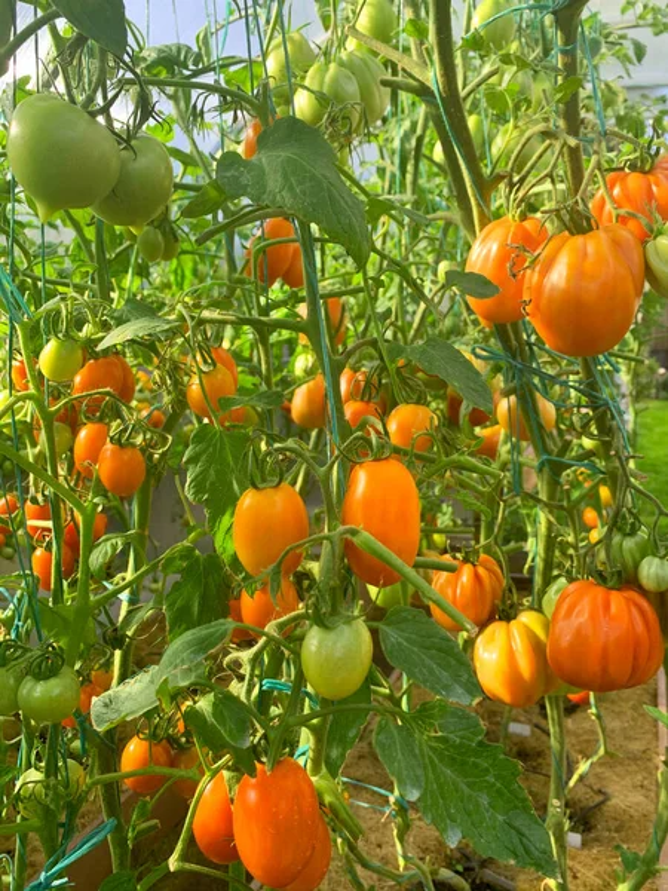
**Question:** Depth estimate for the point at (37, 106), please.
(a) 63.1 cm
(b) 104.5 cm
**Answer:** (a) 63.1 cm

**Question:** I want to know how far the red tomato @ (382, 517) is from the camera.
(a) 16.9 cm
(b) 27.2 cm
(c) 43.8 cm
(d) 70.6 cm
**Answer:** (d) 70.6 cm

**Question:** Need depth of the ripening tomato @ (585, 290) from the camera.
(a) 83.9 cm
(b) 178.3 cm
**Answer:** (a) 83.9 cm

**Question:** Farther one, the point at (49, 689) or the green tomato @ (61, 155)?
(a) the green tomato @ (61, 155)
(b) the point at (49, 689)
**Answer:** (b) the point at (49, 689)

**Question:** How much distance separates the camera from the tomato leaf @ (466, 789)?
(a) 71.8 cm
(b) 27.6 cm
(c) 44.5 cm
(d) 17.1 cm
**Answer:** (a) 71.8 cm

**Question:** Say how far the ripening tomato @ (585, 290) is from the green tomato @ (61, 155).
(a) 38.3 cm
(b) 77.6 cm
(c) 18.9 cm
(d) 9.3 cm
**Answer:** (a) 38.3 cm

